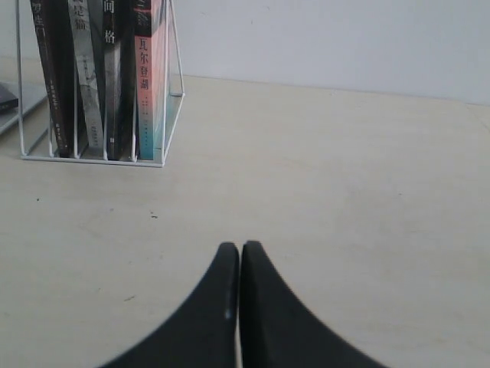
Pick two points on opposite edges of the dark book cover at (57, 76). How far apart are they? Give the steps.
Physical size ≈ 2.9 cm
Edges: (45, 79), (73, 74)
Size in pixels = √((73 - 45)² + (79 - 74)²) = 28 px
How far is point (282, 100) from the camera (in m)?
0.619
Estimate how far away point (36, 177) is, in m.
0.411
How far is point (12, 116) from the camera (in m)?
0.502
